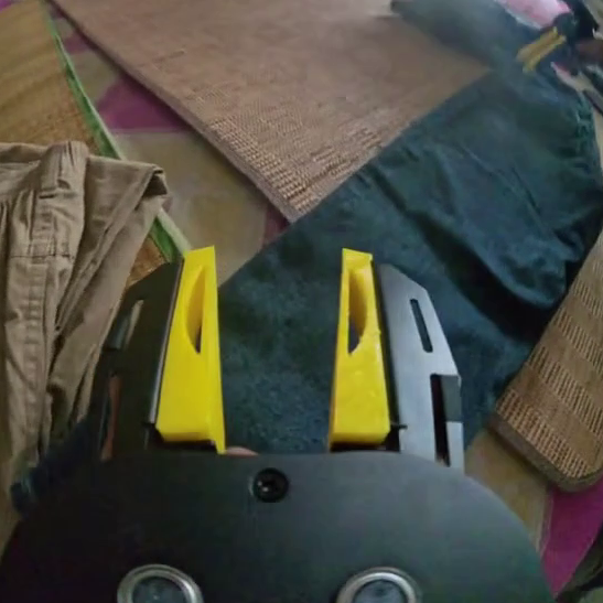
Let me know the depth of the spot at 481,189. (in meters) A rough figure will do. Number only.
0.32

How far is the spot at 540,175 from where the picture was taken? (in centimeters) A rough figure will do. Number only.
35

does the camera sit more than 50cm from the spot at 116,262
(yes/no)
no

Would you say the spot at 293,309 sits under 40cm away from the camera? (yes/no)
yes

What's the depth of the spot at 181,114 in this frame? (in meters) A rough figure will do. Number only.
0.31

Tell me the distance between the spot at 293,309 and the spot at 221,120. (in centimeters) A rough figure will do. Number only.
24

